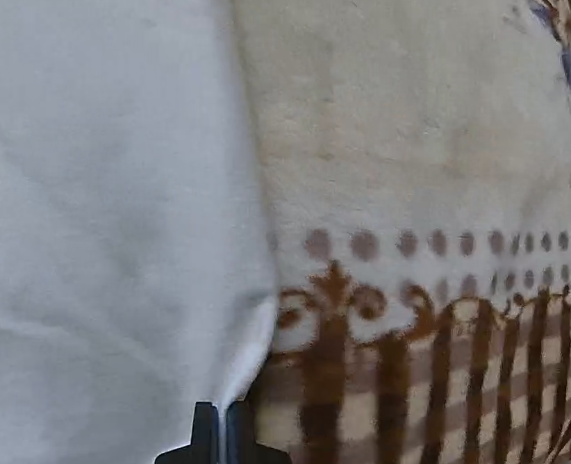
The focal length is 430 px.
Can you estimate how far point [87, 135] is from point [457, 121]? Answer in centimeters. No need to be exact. Roughly 15 centimeters.
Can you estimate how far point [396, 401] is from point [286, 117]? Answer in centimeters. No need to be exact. Roughly 11 centimeters.
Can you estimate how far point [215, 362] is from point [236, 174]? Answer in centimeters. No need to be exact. Roughly 6 centimeters.
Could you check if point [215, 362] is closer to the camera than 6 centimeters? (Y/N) N.
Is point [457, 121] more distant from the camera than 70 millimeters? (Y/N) Y.
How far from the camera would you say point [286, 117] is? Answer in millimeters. Roughly 145 millimeters.
